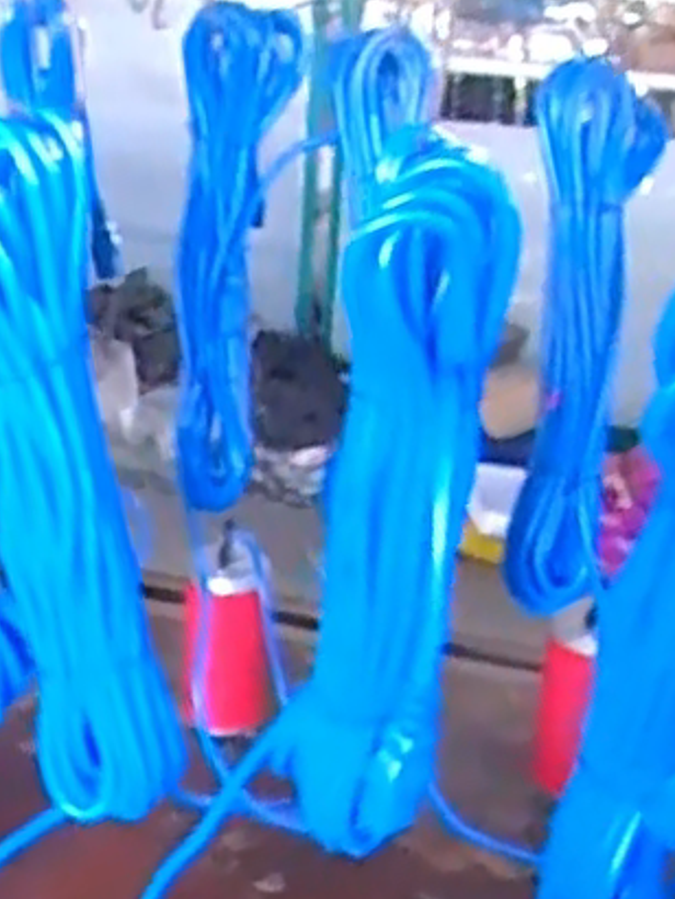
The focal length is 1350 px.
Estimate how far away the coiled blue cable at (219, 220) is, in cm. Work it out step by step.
Edges: (245, 4), (229, 508)
Real size ≈ 35.4 cm
Apparent size = √((245 - 229)² + (508 - 4)²) = 504 px
Depth = focal length × real size / apparent size = 1350 × 35.4 / 504 = 94.8 cm
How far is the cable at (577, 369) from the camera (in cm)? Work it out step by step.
Edges: (604, 59), (566, 607)
Real size ≈ 36.1 cm
Apparent size = √((604 - 566)² + (607 - 59)²) = 549 px
Depth = focal length × real size / apparent size = 1350 × 36.1 / 549 = 88.8 cm
